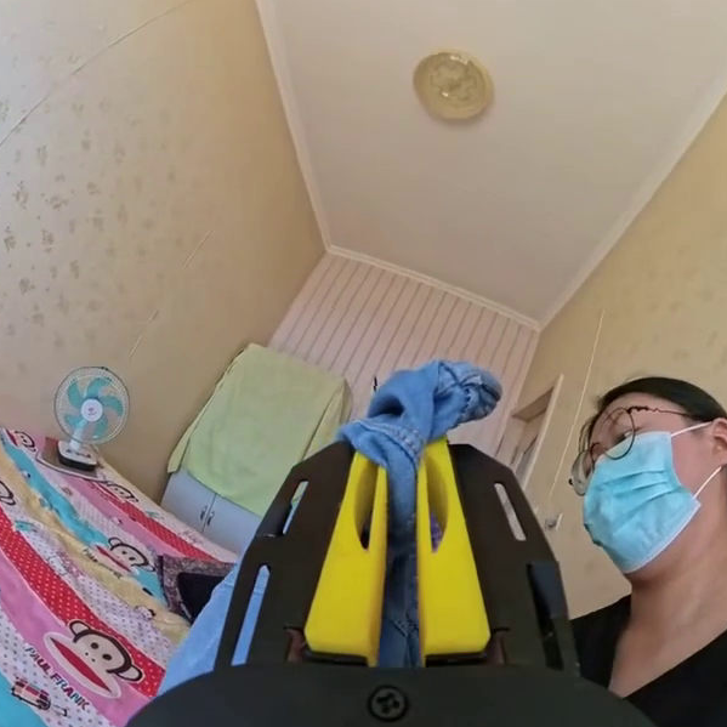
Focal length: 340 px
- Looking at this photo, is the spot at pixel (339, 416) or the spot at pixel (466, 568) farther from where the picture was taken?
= spot at pixel (339, 416)
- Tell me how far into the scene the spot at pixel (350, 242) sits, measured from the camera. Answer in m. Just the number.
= 3.0
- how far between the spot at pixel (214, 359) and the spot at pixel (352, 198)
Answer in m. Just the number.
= 1.5
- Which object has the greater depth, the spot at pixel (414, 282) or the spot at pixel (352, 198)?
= spot at pixel (414, 282)
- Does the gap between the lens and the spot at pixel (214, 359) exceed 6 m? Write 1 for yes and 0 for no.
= 0
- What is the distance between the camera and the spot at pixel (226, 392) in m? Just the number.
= 2.3
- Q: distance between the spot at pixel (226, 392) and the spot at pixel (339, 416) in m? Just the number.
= 0.8
